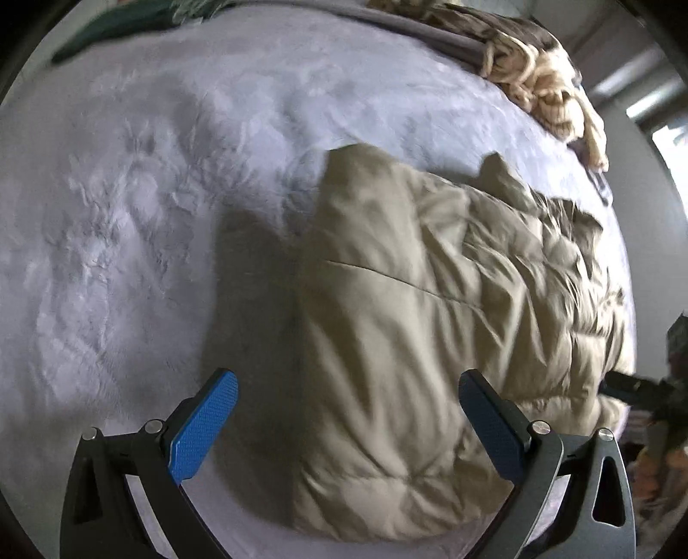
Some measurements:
**what is the distance from camera to the spot at (177, 149) minus the distance to the spot at (330, 330)
Use a full sentence.**
The depth of the spot at (177, 149) exceeds that of the spot at (330, 330) by 4.6cm.

**Where in the image do you see the lavender bedspread, and how far from the camera (in cm)? Write "absent" for anything that's not in the picture.**
(128, 214), 15.7cm

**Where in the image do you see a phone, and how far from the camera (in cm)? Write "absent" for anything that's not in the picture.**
absent

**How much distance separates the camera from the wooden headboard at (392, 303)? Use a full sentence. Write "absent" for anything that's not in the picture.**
absent

**So is the spot at (217, 341) further from the camera than 40cm, would you say? True or false?**
False

